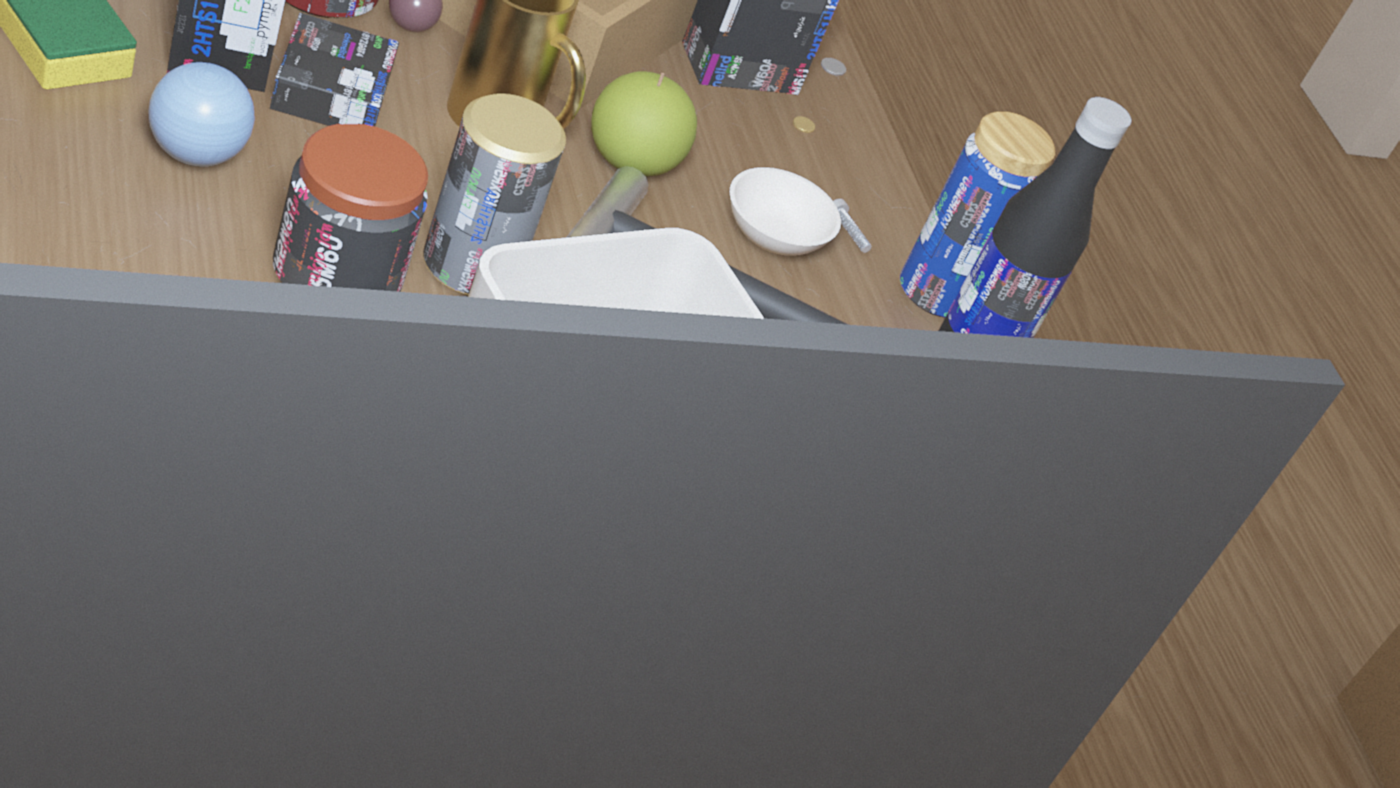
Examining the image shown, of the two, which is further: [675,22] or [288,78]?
[675,22]

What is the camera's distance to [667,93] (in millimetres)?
1443

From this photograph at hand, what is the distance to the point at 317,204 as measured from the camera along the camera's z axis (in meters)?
1.228

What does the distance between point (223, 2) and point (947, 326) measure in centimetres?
53.6

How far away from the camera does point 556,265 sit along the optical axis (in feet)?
4.232

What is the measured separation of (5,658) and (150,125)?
1.353 ft

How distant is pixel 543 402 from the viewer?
0.995 meters

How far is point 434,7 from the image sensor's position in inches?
59.02

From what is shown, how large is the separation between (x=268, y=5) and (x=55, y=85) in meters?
0.149

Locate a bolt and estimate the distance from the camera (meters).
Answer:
[851,225], 1.503 meters

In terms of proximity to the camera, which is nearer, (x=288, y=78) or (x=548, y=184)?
(x=548, y=184)

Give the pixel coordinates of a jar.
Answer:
(352, 210)

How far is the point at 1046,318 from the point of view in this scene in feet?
10.233

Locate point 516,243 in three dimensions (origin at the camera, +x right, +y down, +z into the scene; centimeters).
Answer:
(-11.4, -9.3, 126.4)

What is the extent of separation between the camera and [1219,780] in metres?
2.538

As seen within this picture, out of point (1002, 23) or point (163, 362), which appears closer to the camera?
point (163, 362)

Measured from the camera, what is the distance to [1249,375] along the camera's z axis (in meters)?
1.115

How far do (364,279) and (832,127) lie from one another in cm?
48.9

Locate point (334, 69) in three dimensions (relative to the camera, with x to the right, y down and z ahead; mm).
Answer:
(-253, -224, 1409)
